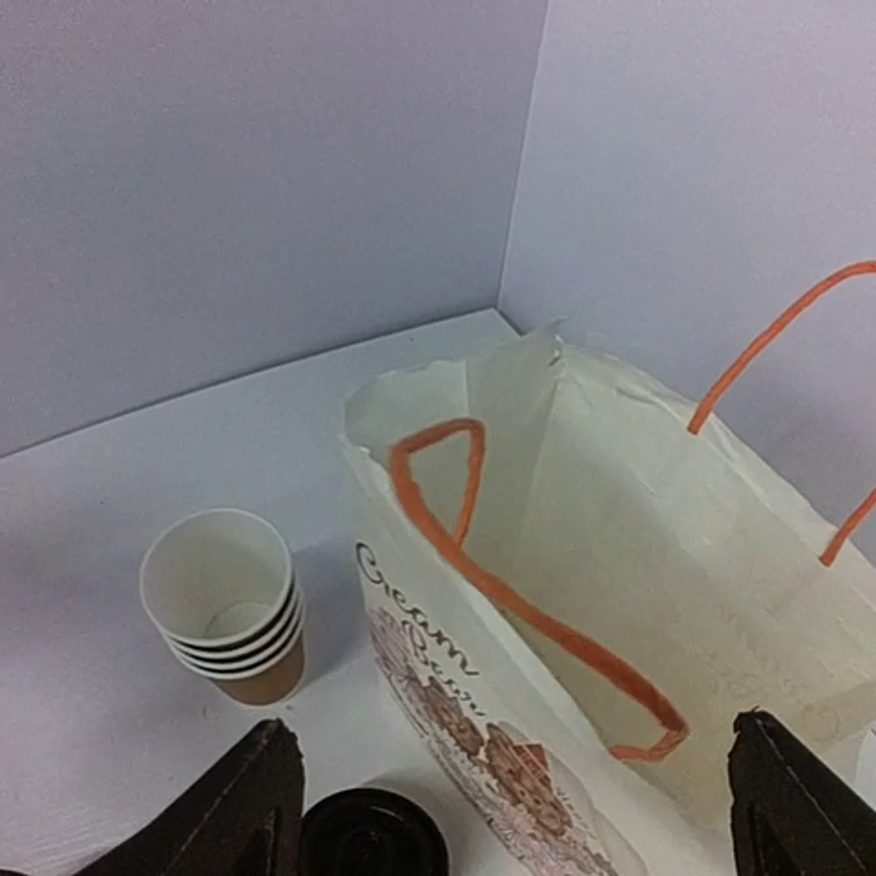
How far do the fingertips need to slide left or right to match up with the paper bag near (597, 583) (centimeters)? Leave out the unit. Count right as positive. -> +4.5
How far do the fingertips need to slide left or right to match up with the black lid near (362, 831) (centimeters)? Leave out the unit. Use signs: + is right. -> -8.6
How far must the jaws travel forward to reach the level of the paper bag near (597, 583) (centimeters)? Leave out the unit. -> 19.3
I'd like to know the vertical offset, gripper frame, from my fingers' line to the black lid near (362, 831). In centimeters, please. Leave out the unit. Positive means down. -> +24.5
